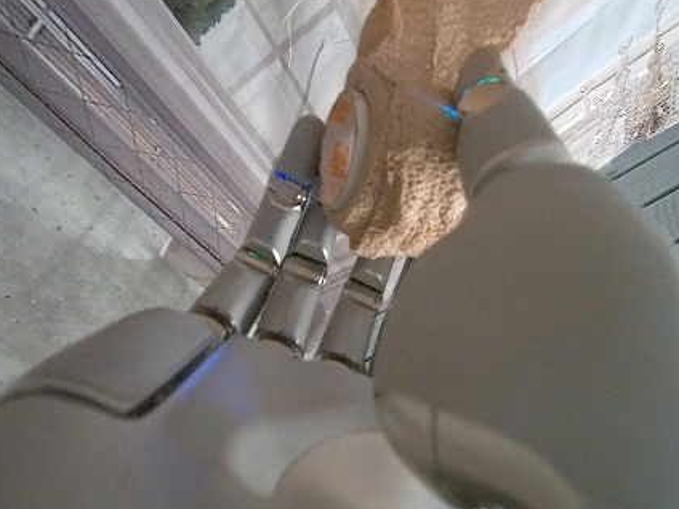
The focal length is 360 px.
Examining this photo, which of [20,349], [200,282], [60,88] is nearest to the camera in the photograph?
[20,349]

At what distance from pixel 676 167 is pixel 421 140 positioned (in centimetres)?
179.9

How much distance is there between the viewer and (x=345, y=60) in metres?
0.48

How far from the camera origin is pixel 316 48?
47.3 centimetres

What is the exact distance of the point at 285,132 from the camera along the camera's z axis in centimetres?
53.3

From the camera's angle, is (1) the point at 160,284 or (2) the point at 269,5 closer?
(2) the point at 269,5

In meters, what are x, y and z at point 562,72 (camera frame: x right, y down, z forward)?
(0.295, -0.220, 0.469)

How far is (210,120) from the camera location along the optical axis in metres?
0.51

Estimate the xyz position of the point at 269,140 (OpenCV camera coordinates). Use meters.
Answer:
(-0.102, -0.155, 0.542)

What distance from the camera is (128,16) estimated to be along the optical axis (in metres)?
0.44

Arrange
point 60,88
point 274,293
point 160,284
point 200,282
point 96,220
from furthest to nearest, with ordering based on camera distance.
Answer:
point 200,282, point 160,284, point 96,220, point 60,88, point 274,293

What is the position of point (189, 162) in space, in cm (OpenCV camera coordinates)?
(-21.5, -12.1, 53.2)

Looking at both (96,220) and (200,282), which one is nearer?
(96,220)

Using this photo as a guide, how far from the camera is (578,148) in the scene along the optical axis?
1.797 ft

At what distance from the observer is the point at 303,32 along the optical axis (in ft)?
1.52

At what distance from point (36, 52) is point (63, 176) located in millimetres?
220

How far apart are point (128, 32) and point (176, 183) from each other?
0.565ft

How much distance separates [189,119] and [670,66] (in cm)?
68.7

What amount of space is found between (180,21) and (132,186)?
0.691ft

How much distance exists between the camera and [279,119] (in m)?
0.52

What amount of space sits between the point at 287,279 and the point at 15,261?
50.8cm

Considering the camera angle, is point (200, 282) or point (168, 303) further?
point (200, 282)

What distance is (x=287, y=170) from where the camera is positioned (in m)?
0.13
